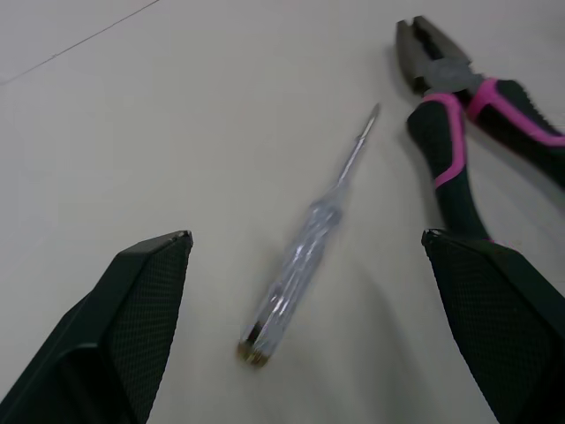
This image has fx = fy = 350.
more distant of point <167, 351> / point <272, 222> ... point <272, 222>
line length point <478, 372> to point <457, 192> ... 8.0 centimeters
line length point <386, 163> to point <272, 222> ... 6.1 centimeters
depth reading for point <457, 192> ... 13.5 centimeters
camera-to-point <403, 79> distance ... 18.5 centimeters
point <386, 163> z-depth ... 16.2 centimeters
